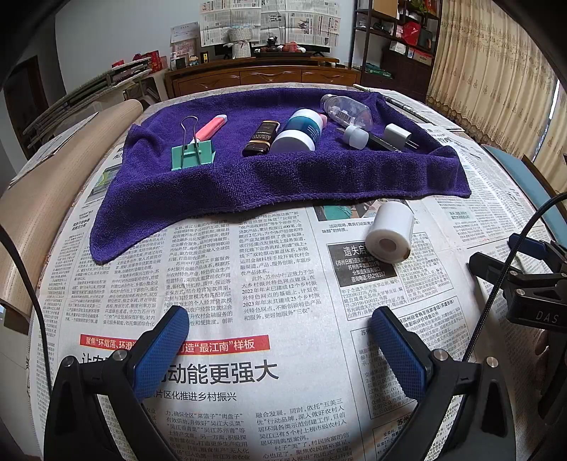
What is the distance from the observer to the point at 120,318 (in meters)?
0.11

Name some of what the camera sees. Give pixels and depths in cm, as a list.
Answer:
- hollow core [387, 246]: 12.4 cm
- small pale round-capped bottle [354, 135]: 19.9 cm
- crumpled purple terry towel [227, 184]: 13.5 cm
- newspaper-covered bench [213, 283]: 12.5 cm
- pink-and-white pen-shaped tube [208, 129]: 21.7 cm

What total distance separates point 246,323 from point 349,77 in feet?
7.76

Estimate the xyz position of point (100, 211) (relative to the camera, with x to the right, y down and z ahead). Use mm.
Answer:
(-142, -28, 126)

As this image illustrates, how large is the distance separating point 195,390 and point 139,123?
18.17 inches

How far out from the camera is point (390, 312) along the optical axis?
0.315ft

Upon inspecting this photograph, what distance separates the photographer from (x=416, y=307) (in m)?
0.11

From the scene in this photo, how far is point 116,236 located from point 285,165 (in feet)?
0.46

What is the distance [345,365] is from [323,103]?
1.030 ft

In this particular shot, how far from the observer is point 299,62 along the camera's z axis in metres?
1.48

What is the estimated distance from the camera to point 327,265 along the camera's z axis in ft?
0.43

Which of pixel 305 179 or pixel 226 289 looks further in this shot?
pixel 305 179

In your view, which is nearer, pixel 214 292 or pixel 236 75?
pixel 214 292

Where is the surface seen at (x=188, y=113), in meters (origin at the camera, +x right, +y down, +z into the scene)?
(-0.130, -0.190, 0.248)

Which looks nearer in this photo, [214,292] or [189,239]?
[214,292]

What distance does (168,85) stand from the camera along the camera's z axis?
136.6cm

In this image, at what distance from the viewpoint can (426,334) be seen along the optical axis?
0.10 metres

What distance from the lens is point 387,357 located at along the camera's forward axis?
0.278 ft
